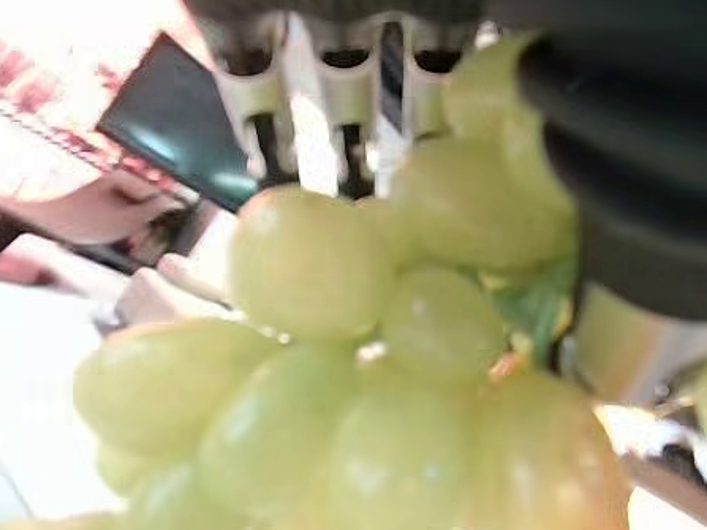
The spot at pixel column 258, row 29 is at a depth of 10 cm.
The spot at pixel column 204, row 27 appears at a camera distance of 10 cm.
The spot at pixel column 114, row 352 has a depth from the camera of 9 cm.
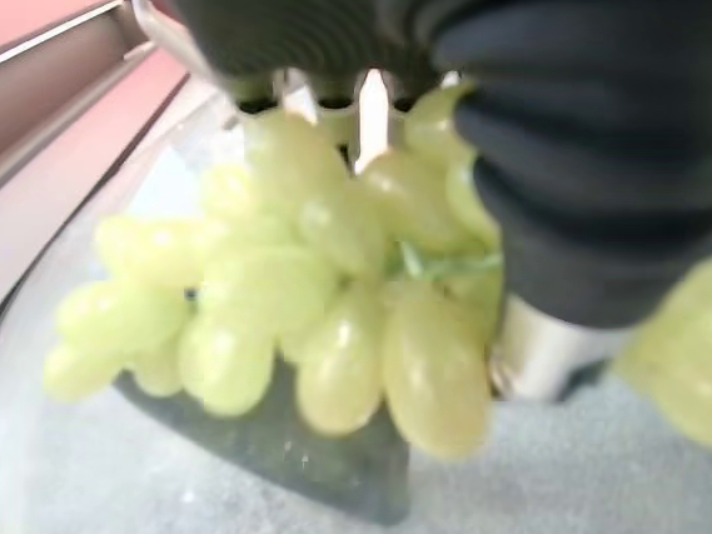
The spot at pixel column 163, row 204 is at a depth of 24 cm.
The spot at pixel column 197, row 445 appears at a camera distance of 13 cm.
The spot at pixel column 76, row 244 has a depth from the camera of 22 cm.
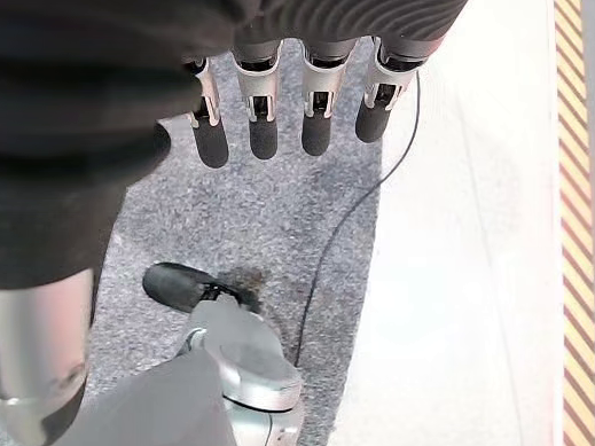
The spot at pixel column 124, row 313 is at a depth of 58 cm.
The spot at pixel column 378, row 64 appears at a camera distance of 13 cm.
The spot at pixel column 428, row 32 has a depth from the camera of 10 cm.
